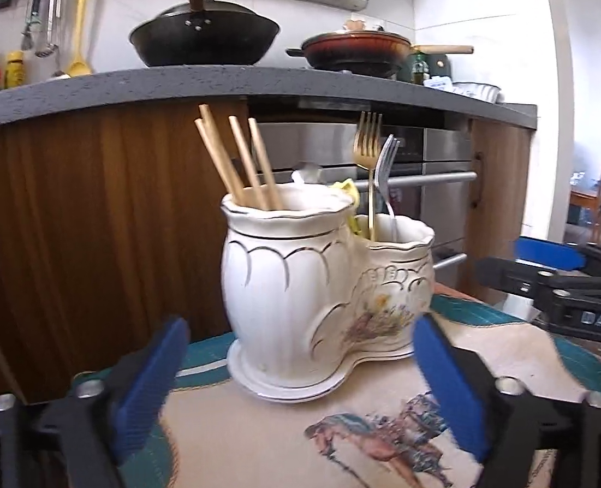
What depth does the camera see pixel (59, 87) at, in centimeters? 30.3 centimeters.
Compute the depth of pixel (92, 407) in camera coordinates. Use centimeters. 6.2 centimeters.
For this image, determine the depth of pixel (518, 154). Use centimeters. 93.1 centimeters.
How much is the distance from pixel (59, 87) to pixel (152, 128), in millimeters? 145 millimeters.
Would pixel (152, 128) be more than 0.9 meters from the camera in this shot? Nope.
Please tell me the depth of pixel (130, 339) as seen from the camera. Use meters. 0.474 meters.
